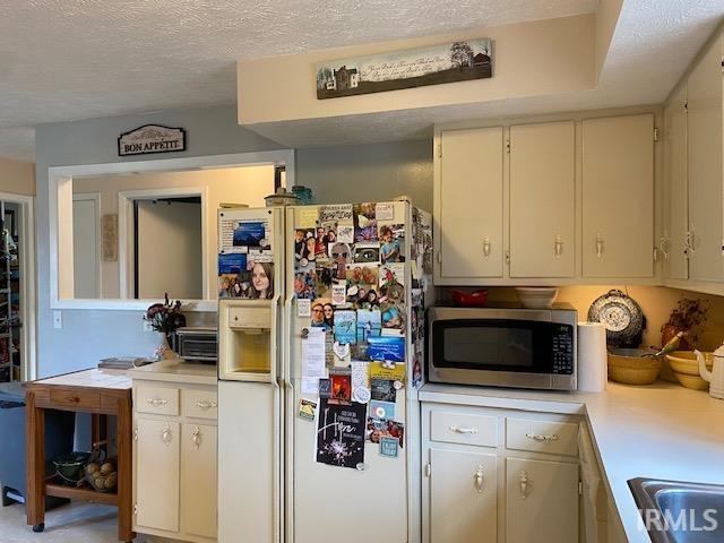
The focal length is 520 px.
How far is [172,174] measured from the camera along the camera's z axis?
14.5 feet

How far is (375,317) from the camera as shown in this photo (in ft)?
6.98

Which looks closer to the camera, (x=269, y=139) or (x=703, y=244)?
(x=703, y=244)

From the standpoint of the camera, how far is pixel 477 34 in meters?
2.15

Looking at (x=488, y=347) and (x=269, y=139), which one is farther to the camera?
(x=269, y=139)

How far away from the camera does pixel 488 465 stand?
220cm

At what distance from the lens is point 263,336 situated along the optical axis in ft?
8.07

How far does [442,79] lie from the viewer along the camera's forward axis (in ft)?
7.23

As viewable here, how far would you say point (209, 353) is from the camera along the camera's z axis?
2.83m

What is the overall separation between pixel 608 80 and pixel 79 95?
2.78m

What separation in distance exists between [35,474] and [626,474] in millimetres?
2950

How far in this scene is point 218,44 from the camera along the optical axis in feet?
7.47

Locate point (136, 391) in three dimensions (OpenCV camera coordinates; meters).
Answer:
(-1.15, 0.61, 2.65)

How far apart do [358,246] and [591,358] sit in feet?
3.72

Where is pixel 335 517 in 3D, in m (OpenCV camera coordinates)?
(-0.11, 1.05, 2.22)

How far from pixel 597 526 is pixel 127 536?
2.28m

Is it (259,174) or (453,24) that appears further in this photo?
(259,174)

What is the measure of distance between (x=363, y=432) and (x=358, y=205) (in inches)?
37.3

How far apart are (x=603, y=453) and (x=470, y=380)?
0.86 m

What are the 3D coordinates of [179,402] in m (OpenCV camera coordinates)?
(-0.91, 0.65, 2.59)

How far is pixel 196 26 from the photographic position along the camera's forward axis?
210 cm

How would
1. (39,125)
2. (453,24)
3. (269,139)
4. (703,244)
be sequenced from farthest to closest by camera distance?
(39,125) → (269,139) → (453,24) → (703,244)

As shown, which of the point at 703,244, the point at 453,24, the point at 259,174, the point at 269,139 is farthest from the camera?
the point at 259,174
